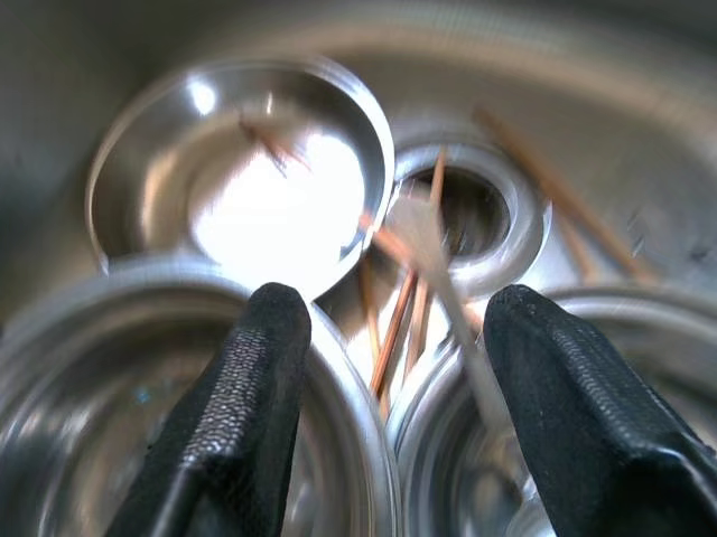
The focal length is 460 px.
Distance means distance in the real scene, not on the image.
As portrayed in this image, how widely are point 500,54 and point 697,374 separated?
207mm

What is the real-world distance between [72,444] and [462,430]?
14.9 cm

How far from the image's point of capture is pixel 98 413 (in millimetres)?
176

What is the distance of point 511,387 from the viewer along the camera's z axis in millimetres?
89

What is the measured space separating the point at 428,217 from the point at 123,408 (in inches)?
6.30

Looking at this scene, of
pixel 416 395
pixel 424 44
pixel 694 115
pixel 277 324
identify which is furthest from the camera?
pixel 424 44

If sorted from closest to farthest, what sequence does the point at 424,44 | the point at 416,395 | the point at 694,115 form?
the point at 416,395
the point at 694,115
the point at 424,44

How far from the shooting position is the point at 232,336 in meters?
0.07

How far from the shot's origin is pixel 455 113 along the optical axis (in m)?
0.29

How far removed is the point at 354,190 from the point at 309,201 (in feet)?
0.09

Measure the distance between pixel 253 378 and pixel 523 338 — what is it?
4.8 centimetres

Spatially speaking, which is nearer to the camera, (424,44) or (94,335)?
(94,335)

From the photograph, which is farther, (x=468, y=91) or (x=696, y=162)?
(x=468, y=91)

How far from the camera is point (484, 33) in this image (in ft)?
0.91

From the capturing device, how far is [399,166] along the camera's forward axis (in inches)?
10.84

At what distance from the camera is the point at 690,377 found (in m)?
0.16

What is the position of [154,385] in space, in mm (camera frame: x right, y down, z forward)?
(-84, 50, 184)

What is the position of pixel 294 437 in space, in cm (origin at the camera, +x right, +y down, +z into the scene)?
(-1.2, 3.1, 7.9)

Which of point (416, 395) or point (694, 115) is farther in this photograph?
point (694, 115)

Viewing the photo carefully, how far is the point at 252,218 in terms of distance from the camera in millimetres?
268

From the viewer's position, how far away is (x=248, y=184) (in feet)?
0.90

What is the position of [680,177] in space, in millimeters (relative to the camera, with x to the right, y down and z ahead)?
(175, -47, 247)
